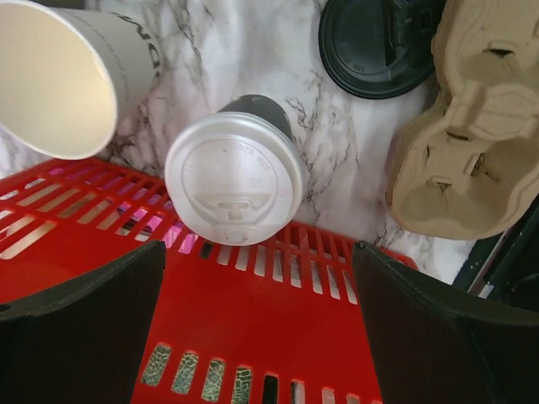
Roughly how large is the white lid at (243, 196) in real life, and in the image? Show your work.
True size ≈ 8.4 cm
Opposite edges: (205, 118), (265, 239)
Apparent size = sqrt((265 - 205)^2 + (239 - 118)^2) = 135 px
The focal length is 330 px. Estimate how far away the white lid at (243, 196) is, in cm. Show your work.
Depth = focal length * true size / apparent size = 330 * 8.4 / 135 = 20.5 cm
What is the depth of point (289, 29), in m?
0.256
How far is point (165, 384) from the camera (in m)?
0.164
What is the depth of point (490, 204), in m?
0.270
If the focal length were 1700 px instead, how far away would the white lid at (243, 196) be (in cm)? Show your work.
Depth = focal length * true size / apparent size = 1700 * 8.4 / 135 = 105.8 cm
